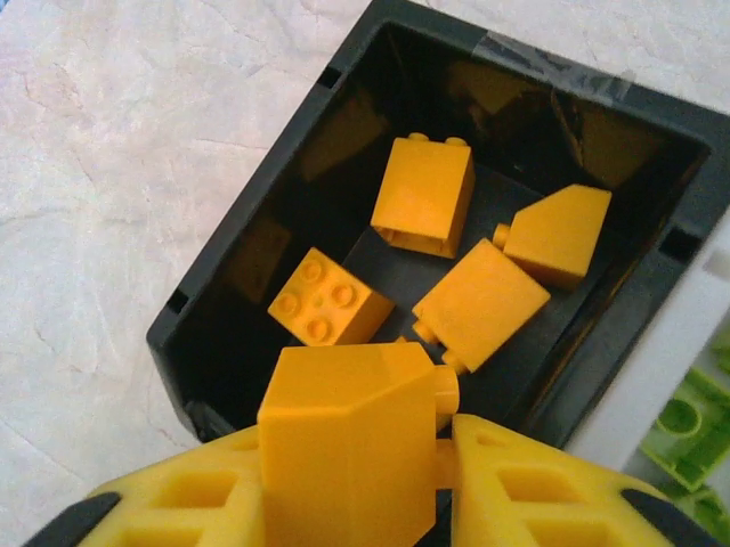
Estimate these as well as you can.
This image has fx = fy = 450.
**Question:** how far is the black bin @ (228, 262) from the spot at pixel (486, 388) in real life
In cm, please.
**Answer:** 11.2

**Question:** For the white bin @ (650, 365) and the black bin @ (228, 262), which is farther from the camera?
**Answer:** black bin

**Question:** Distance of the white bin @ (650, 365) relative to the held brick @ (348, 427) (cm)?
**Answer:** 7.7

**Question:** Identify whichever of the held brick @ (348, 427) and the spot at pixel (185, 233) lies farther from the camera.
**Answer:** spot at pixel (185, 233)

